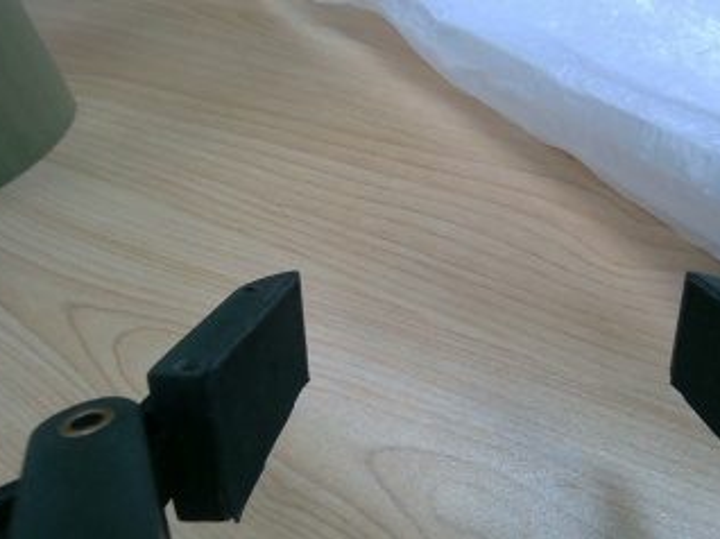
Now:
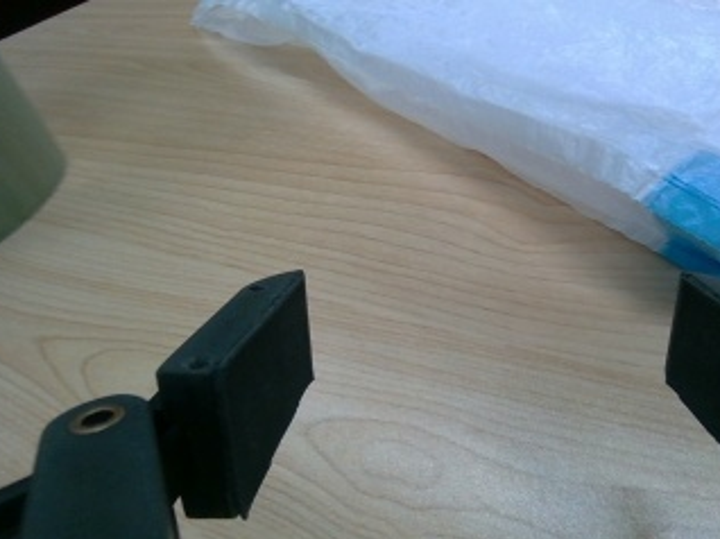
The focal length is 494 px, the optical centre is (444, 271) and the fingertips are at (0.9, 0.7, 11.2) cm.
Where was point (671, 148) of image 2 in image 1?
out of view
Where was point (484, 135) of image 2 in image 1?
[581, 134]
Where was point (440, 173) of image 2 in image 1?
[520, 170]
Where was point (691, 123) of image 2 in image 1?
out of view
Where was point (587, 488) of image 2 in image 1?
out of view
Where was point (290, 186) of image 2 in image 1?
[351, 164]
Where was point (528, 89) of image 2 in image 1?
[640, 88]
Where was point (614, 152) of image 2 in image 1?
out of view
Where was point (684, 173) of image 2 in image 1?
out of view
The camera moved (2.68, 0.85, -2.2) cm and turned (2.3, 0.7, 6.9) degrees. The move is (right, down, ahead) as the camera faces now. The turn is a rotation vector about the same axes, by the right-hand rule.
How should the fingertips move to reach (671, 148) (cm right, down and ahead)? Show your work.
Same point in image 1: out of view, so can't triangulate
Depth ≈ 16.3 cm
Right of the camera = (x - centre x) · depth / focal length = (671 - 444) · 16.3 / 494 = 7.5 cm
Down from the camera = (y - centre y) · depth / focal length = (148 - 271) · 16.3 / 494 = -4.1 cm
From the fingertips = (right, down, depth) - fingertips = (7.5, -4.1, 16.3) - (0.9, 0.7, 11.2) = (6.6, -4.8, 5.1) cm
Between the fingers? no
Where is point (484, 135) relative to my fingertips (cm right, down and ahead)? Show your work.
Same point in image 1: (581, 134)
Lens distortion: small
Corrected for the turn = (581, 134) rotated by (-2.3, -0.7, -6.9) degrees = (557, 141)
Shift in x = 557 - 484 = 73 px
Pixels from centre = 557 - 444 = 113 px
Depth = (focal length · move right - pixels from centre · move ahead) / shift = (494 · 2.68 - 113 · (-2.2)) / 73 = (1323.92 - (-248.6)) / 73 = 1572.52 / 73 = 21.5 cm
Right of the camera = (x - centre x) · depth / focal length = (484 - 444) · 21.5 / 494 = 1.7 cm
Down from the camera = (y - centre y) · depth / focal length = (135 - 271) · 21.5 / 494 = -5.9 cm
From the fingertips = (right, down, depth) - fingertips = (1.7, -5.9, 21.5) - (0.9, 0.7, 11.2) = (0.8, -6.6, 10.3) cm
Between the fingers? no
